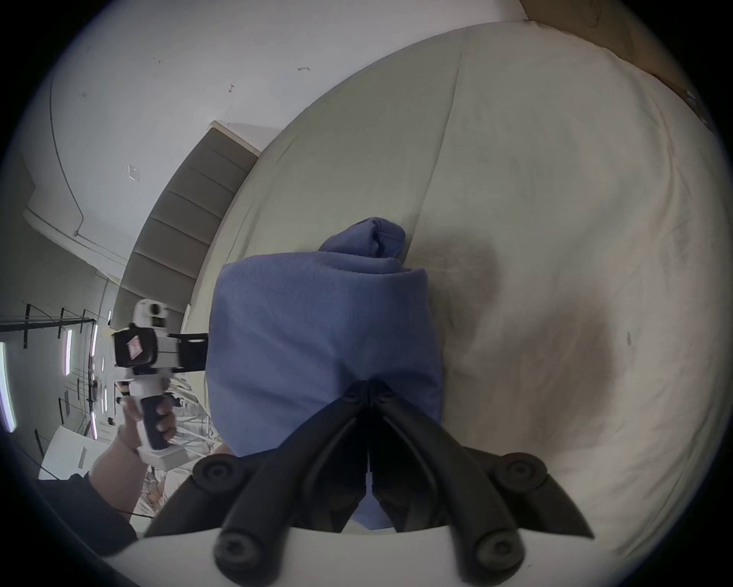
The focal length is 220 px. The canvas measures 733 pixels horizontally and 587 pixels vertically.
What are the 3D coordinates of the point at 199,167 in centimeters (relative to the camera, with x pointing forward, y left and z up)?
(74.2, 82.4, 62.4)

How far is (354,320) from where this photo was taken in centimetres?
10.2

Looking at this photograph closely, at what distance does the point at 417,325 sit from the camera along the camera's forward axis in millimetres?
103

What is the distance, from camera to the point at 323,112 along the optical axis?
18.13 inches

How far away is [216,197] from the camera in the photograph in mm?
833

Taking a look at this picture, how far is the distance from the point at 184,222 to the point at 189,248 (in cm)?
12.4

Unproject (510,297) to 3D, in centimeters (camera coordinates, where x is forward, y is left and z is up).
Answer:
(8.9, -6.9, -0.2)

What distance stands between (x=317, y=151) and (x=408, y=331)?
1.167 ft

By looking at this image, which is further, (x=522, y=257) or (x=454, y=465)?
(x=522, y=257)

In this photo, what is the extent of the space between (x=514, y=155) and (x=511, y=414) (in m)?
0.155

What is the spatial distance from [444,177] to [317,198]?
0.154 metres

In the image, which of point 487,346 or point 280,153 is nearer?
point 487,346

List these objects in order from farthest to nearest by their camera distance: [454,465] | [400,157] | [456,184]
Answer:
[400,157]
[456,184]
[454,465]

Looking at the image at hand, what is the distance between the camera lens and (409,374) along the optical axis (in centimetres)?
10.0

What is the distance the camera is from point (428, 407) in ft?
0.316

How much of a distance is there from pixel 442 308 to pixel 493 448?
0.249 feet

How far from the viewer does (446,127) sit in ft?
0.495

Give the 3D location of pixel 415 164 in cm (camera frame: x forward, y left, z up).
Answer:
(15.6, -4.1, 10.7)

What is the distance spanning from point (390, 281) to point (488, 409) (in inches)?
3.00

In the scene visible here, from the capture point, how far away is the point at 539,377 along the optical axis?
2.78 inches

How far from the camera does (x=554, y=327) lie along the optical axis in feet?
0.239

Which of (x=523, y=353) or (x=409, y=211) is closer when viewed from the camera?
(x=523, y=353)

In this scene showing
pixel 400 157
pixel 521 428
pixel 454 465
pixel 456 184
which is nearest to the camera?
pixel 454 465
